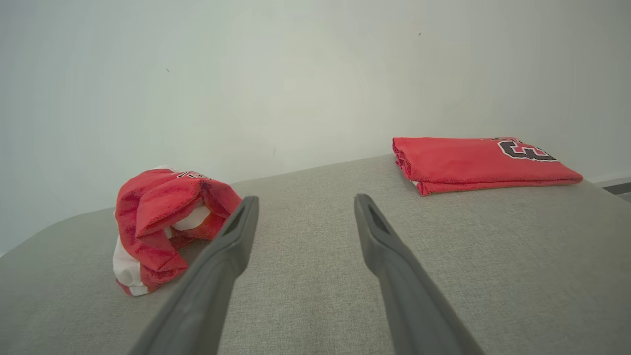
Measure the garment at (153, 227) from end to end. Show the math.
Physical size ≈ 13.6 cm
Endpoints: (114, 274), (200, 174)
Size in pixels = √((200 − 114)² + (274 − 174)²) = 132 px
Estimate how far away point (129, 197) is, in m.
0.243
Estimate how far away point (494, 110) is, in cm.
57.9
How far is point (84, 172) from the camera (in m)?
0.659
